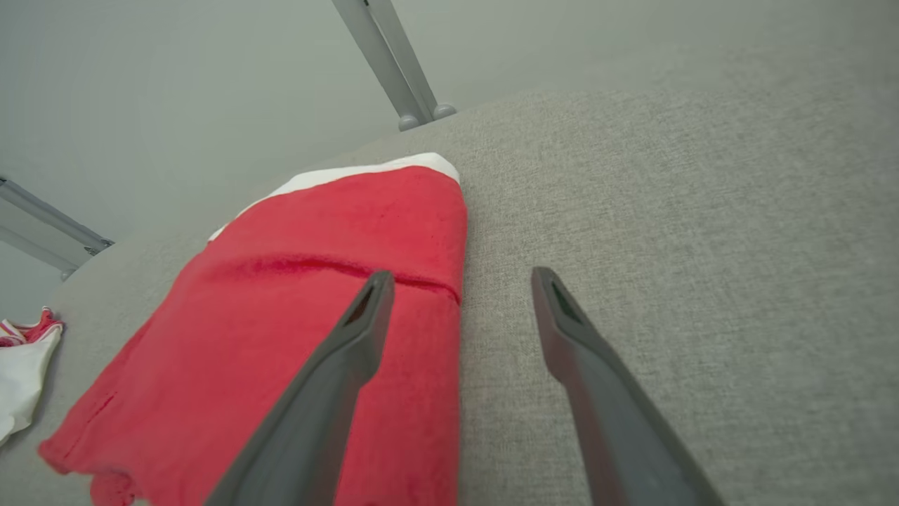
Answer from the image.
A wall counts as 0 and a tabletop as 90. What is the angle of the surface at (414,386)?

49°

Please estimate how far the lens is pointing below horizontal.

47°

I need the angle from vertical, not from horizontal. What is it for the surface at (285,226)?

81°

